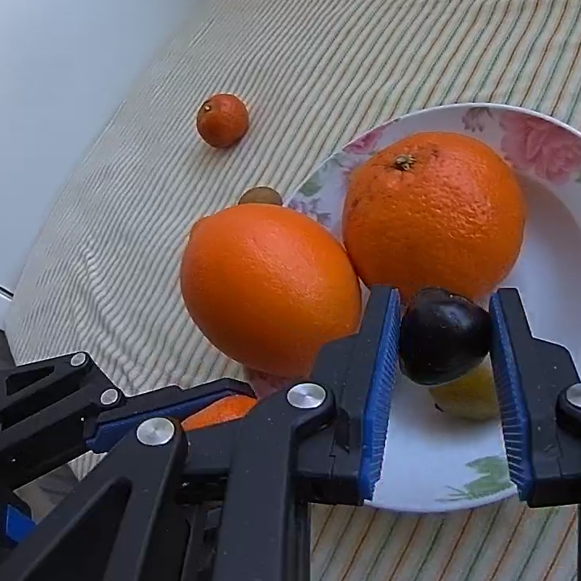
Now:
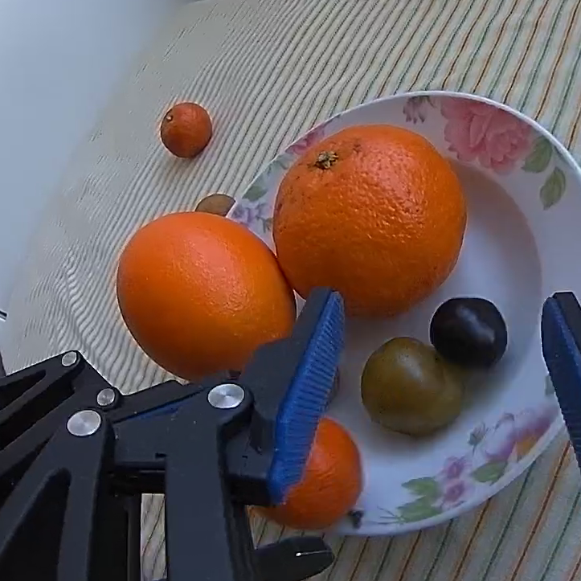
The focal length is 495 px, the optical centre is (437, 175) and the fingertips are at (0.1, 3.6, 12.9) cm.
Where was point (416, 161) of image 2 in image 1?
[489, 169]
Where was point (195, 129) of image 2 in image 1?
[235, 121]
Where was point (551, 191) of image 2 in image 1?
out of view
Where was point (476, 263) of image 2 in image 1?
[530, 264]
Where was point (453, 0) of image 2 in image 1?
[497, 16]
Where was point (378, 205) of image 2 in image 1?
[458, 207]
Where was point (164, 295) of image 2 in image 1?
[238, 286]
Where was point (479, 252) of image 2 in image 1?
[532, 255]
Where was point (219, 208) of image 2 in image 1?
[271, 200]
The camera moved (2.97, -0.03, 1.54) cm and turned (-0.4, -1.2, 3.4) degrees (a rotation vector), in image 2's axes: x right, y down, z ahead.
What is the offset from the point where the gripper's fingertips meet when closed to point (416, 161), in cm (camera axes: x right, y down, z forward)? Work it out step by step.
Match in image 1: (489, 169)
Lens distortion: small
Corrected for the turn = (489, 169) rotated by (0.4, 1.2, -3.4) degrees = (499, 162)
Shift in x = 499 - 416 = 83 px
Pixels from centre = 499 - 437 = 62 px
Depth = (focal length * move right - pixels from centre * move ahead) / shift = (495 * 2.97 - 62 * 1.54) / 83 = (1470.15 - 95.48) / 83 = 1374.67 / 83 = 16.6 cm
Right of the camera = (x - centre x) * depth / focal length = (416 - 437) * 16.6 / 495 = -0.7 cm
Down from the camera = (y - centre y) * depth / focal length = (161 - 175) * 16.6 / 495 = -0.5 cm
From the fingertips = (right, down, depth) - fingertips = (-0.7, -0.5, 16.6) - (0.1, 3.6, 12.9) = (-0.8, -4.1, 3.7) cm
Between the fingers? no
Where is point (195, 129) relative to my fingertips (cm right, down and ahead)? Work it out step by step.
Match in image 1: (235, 121)
Lens distortion: too large to triangulate
Depth by eye: about 31.4 cm
Right of the camera: about -16.8 cm
Down from the camera: about -3.2 cm
From the fingertips = (right, down, depth) - fingertips = (-16.8, -3.2, 31.4) - (0.1, 3.6, 12.9) = (-16.9, -6.8, 18.5) cm
Between the fingers? no
